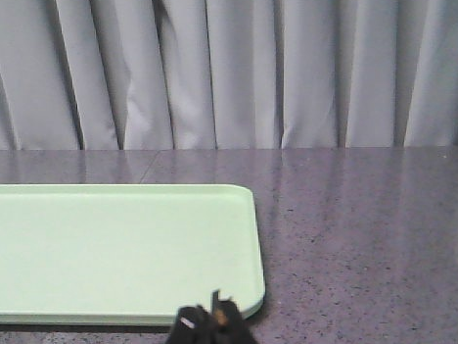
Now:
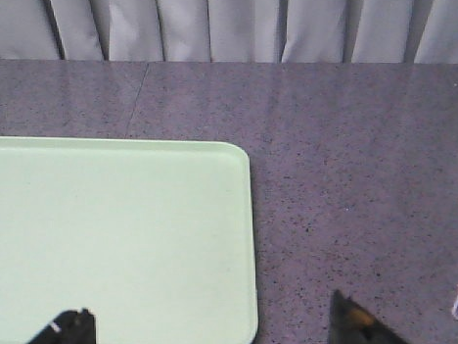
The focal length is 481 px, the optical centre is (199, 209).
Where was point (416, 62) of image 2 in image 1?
[406, 145]
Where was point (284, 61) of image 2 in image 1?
[283, 146]
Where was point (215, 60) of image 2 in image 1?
[221, 147]
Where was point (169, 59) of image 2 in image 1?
[179, 147]
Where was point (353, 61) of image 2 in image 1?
[347, 146]
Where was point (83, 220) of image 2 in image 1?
[90, 235]
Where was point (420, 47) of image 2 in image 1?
[407, 133]
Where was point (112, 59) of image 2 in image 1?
[126, 148]
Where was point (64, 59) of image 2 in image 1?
[83, 149]
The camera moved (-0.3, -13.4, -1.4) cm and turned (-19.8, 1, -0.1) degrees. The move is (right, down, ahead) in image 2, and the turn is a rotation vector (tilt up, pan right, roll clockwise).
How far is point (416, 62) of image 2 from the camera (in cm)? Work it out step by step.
In image 1: (406, 145)
Lens distortion: small
Corrected for the turn = (406, 145) rotated by (19.8, -1, 0.1) degrees = (420, -38)
Parallax in y = -38 - 62 = -100 px
Pixels from centre = -38 - 209 = -247 px
Depth = (focal length × move down - pixels from centre × move ahead) / parallax = (481 × (-13.4) - (-247) × (-1.4)) / (-100) = (-6445.4 - 345.8) / (-100) = -6791.2 / (-100) = 67.9 cm
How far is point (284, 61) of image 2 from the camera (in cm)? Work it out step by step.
In image 1: (283, 146)
Lens distortion: small
Corrected for the turn = (283, 146) rotated by (19.8, -1, 0.1) degrees = (284, -38)
Parallax in y = -38 - 61 = -99 px
Pixels from centre = -38 - 209 = -247 px
Depth = (focal length × move down - pixels from centre × move ahead) / parallax = (481 × (-13.4) - (-247) × (-1.4)) / (-99) = (-6445.4 - 345.8) / (-99) = -6791.2 / (-99) = 68.6 cm
